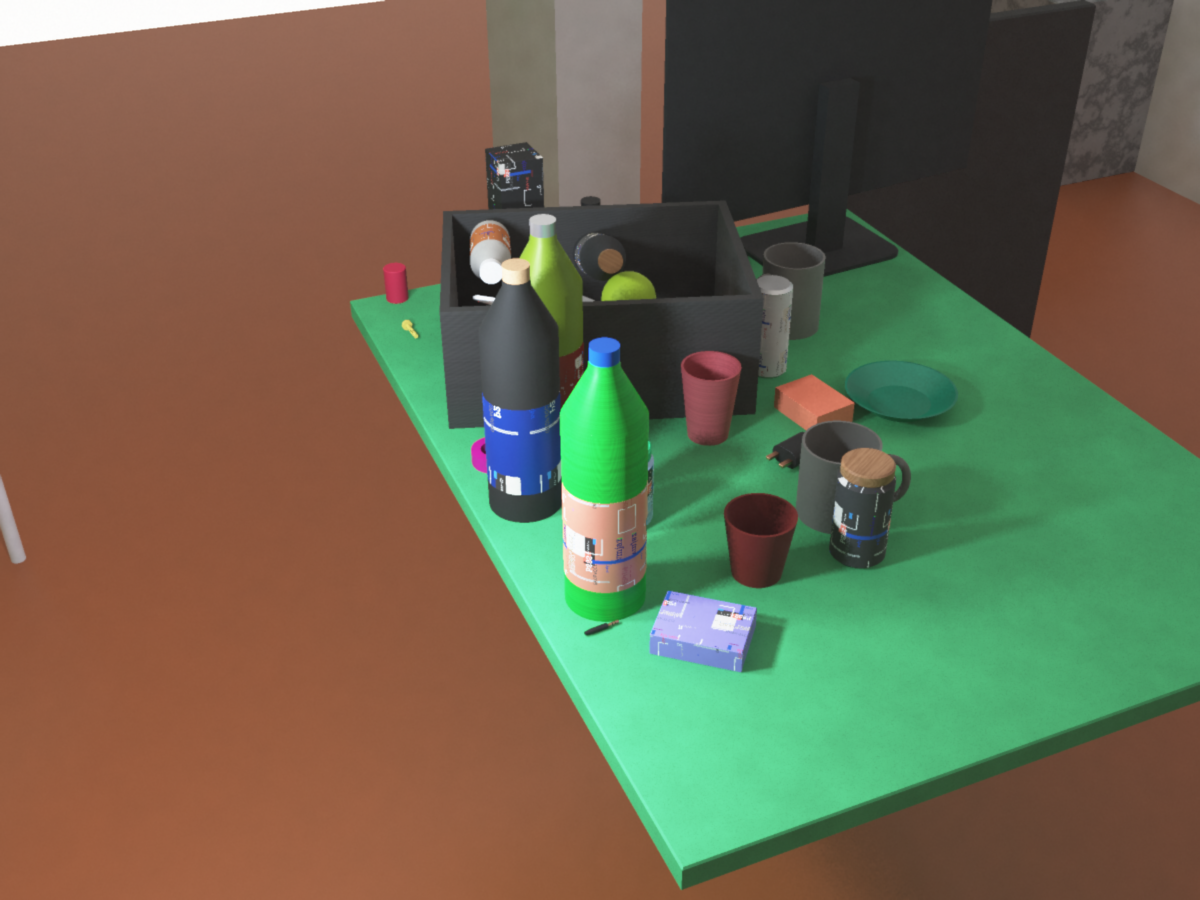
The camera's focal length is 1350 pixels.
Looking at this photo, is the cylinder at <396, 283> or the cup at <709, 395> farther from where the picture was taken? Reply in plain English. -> The cylinder is further.
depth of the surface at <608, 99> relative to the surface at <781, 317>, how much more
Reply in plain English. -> The gap is 1.92m.
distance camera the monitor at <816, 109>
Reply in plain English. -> About 2.02m.
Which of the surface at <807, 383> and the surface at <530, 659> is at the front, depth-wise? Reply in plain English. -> Looks like the surface at <807, 383>.
